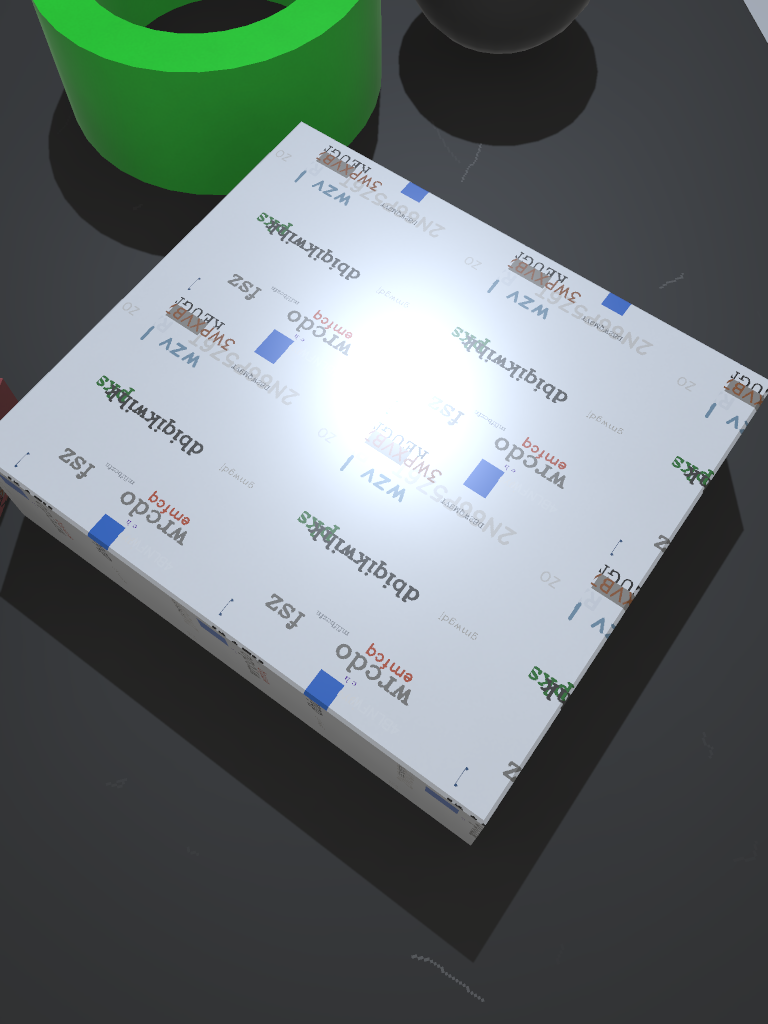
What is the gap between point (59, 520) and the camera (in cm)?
23.4

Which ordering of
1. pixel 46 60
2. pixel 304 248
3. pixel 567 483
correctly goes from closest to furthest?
pixel 567 483
pixel 304 248
pixel 46 60

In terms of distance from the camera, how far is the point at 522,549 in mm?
223

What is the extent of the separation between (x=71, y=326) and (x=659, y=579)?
185 mm

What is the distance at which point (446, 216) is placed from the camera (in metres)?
0.262

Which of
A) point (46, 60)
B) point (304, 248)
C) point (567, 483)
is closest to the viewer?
point (567, 483)

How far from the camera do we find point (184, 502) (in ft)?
0.748

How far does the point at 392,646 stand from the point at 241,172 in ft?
0.560

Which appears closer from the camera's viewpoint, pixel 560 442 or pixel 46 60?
pixel 560 442

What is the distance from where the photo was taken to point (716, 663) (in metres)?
0.252

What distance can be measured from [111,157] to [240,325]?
109 mm

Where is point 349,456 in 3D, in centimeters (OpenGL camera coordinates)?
(-0.8, 1.3, -23.3)

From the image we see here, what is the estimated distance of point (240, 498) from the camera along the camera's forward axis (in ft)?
0.750

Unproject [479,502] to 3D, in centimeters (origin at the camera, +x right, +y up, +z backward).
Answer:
(2.2, 0.2, -22.8)

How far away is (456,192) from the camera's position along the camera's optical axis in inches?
12.42

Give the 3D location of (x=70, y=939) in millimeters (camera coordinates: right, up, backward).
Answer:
(-72, -98, -226)

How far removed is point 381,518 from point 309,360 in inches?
1.82

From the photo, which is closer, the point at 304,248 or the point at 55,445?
the point at 55,445

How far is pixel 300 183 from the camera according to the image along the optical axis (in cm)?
26.7

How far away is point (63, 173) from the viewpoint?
31.9cm

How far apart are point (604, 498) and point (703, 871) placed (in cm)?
9.1

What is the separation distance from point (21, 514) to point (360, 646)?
0.113 m

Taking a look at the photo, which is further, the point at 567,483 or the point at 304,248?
the point at 304,248
